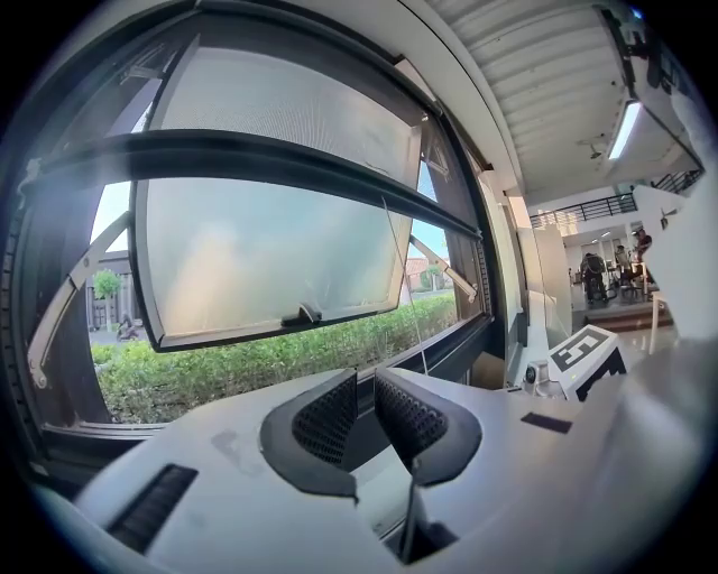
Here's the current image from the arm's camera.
Locate the tilted frosted sash with one point.
(270, 259)
